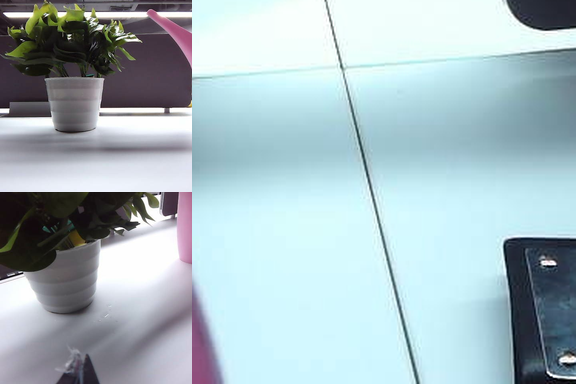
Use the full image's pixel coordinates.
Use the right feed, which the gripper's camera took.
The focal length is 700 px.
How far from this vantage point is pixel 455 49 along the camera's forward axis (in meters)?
0.48

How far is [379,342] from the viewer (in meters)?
0.29

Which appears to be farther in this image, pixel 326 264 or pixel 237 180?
pixel 237 180

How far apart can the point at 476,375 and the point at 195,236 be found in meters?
0.14

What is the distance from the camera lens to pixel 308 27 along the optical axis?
511mm

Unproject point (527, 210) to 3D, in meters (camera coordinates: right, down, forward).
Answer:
(0.069, 0.009, 0.351)

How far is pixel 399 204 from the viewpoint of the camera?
1.161 feet

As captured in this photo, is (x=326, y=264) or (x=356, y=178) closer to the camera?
(x=326, y=264)

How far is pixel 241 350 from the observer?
0.920ft

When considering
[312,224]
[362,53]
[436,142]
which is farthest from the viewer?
[362,53]

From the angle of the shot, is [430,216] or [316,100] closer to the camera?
[430,216]

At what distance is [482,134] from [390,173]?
6.3 cm

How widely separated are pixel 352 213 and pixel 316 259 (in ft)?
0.12

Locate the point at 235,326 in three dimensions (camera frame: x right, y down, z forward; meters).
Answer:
(-0.061, 0.056, 0.290)

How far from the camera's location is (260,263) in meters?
0.32

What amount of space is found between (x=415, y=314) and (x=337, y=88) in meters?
0.19

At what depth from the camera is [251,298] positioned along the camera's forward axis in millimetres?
302

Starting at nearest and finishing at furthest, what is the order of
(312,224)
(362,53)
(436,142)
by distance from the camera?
1. (312,224)
2. (436,142)
3. (362,53)

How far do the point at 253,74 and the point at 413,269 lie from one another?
0.665ft

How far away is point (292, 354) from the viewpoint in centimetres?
28.0

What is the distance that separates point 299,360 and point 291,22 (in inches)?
12.25

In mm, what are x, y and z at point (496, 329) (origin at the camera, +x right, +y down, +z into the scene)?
(45, 55, 293)

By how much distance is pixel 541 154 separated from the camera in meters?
0.39
